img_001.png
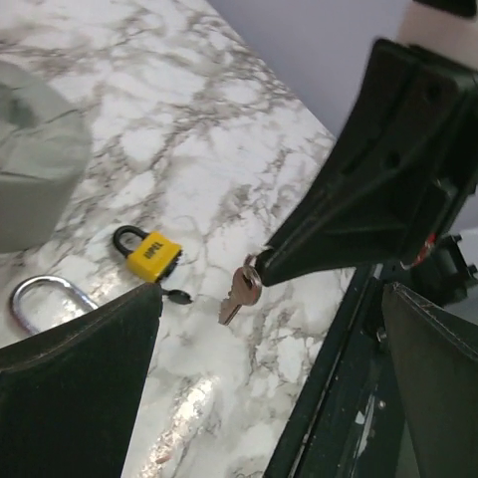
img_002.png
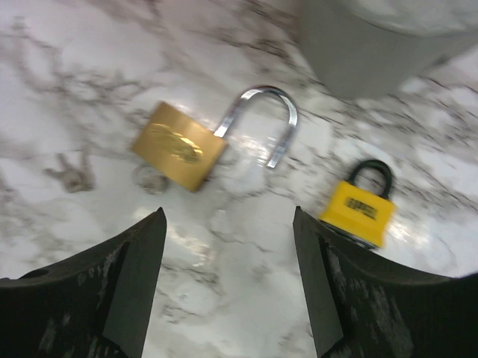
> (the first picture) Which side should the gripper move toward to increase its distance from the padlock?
right
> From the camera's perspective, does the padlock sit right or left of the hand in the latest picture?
right
